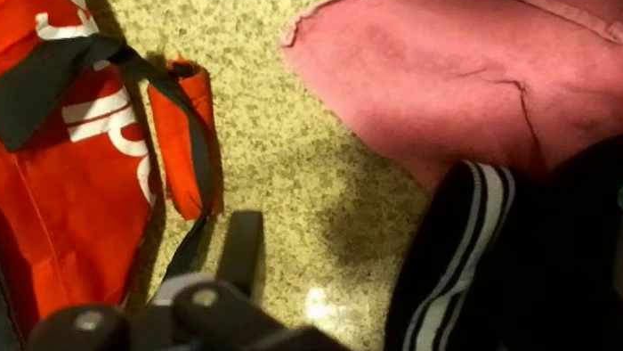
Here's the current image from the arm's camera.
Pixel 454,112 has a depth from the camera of 44.1 cm.
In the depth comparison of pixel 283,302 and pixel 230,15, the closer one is pixel 230,15.
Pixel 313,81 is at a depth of 44.4 cm.
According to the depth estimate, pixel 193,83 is 43.1 cm from the camera.
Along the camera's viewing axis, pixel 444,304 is 47.1 cm out.
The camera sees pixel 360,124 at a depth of 44.9 cm.
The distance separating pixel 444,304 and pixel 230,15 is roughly 25.3 cm.
